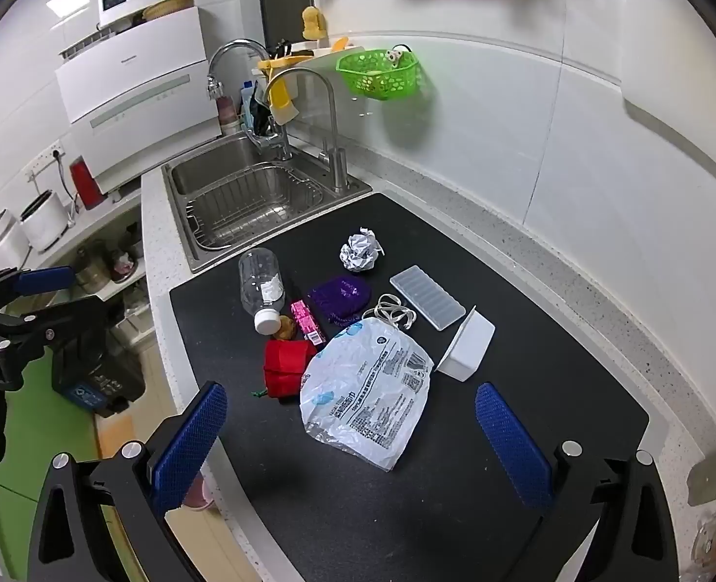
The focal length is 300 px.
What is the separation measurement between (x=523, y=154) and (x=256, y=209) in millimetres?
699

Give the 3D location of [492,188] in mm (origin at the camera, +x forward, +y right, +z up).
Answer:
(437, 220, 169)

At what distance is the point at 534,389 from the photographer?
308 mm

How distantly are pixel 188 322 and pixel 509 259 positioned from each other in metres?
0.522

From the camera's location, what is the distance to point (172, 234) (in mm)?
561

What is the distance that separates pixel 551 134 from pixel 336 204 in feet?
1.360

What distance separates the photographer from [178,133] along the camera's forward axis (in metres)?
0.864

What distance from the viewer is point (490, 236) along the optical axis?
18.67 inches

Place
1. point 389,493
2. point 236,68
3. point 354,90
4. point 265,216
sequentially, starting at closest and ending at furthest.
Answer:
point 389,493 < point 354,90 < point 265,216 < point 236,68

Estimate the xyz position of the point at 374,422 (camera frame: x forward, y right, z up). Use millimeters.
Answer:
(253, 15, -119)

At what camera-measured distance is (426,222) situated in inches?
20.90

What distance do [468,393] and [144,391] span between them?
59.09 inches

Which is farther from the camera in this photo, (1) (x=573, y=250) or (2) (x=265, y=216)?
(2) (x=265, y=216)

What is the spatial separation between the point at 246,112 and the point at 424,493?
1294mm

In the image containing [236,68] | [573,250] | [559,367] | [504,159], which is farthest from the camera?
[236,68]

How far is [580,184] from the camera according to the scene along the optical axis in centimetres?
30.0

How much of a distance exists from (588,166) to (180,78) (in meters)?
1.161

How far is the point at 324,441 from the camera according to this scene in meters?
0.248

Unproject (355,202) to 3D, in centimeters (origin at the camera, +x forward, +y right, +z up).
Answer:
(58.1, -0.4, 17.6)

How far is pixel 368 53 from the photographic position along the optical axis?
0.438 m

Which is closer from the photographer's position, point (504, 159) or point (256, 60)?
point (504, 159)

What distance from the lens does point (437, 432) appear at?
0.287 meters

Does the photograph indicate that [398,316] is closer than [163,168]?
Yes
